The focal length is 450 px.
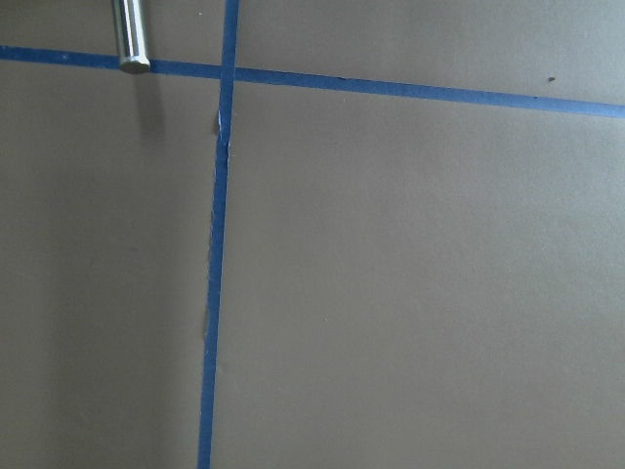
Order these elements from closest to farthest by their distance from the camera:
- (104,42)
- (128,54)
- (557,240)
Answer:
(128,54)
(104,42)
(557,240)

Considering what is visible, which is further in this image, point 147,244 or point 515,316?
point 515,316

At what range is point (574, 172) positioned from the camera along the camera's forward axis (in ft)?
1.225

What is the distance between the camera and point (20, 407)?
342 mm

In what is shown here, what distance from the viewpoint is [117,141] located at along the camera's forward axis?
337mm

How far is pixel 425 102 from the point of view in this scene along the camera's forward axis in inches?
14.08

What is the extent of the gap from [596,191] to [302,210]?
9.71 inches

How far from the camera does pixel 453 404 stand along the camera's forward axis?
0.375m

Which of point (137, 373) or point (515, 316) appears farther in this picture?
point (515, 316)

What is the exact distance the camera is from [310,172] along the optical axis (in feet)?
1.156

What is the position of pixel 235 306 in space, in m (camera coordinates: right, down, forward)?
(-0.061, 0.057, 0.353)

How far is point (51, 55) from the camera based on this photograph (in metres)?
0.329

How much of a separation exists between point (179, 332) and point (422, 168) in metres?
0.231

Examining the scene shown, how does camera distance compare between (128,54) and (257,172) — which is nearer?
(128,54)

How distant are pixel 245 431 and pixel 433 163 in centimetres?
26.1

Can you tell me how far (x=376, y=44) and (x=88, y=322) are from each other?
30.8 cm

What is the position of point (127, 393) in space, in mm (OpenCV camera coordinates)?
(-144, 124, 349)

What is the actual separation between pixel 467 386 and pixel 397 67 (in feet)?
0.870

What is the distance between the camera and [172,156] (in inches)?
13.44

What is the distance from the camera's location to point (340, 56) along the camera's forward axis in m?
0.349

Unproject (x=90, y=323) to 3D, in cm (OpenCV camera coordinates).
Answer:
(-17.0, 6.9, 34.3)

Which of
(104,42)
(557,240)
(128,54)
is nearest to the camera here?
(128,54)

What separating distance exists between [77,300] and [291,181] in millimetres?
186
